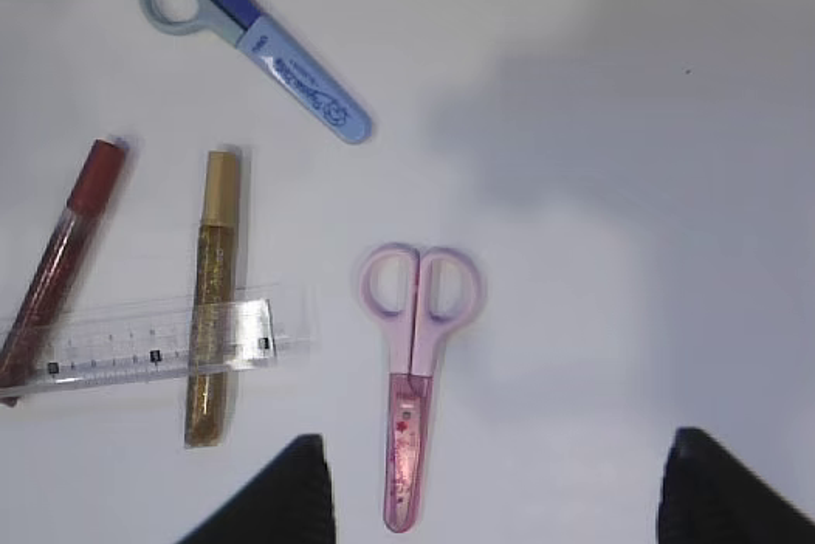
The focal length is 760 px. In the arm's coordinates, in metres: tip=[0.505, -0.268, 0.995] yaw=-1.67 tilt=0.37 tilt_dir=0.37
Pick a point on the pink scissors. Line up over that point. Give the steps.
Pink scissors: pixel (411, 392)
Spot straight below the gripper: (565, 304)
Gap right in the picture ≈ -0.065 m
Gap up in the picture ≈ -0.039 m
Picture right, in the arm's axes = (cos(yaw), sin(yaw)) = (cos(-1.67), sin(-1.67)) = (-0.099, -0.995)
Picture up, in the arm's axes = (-sin(yaw), cos(yaw)) = (0.995, -0.099)
Move = gap right × picture right + gap up × picture up = -0.065 × (-0.099, -0.995) + (-0.039) × (0.995, -0.099) = (-0.032, 0.069) m
Target = tip + move = (0.505, -0.268) + (-0.032, 0.069) = (0.473, -0.199) m
Length of the move = √((-0.032)² + 0.069²) = 0.076 m
Lined up before moving (within 0.02 m)? 0.076 ≥ 0.02, so no
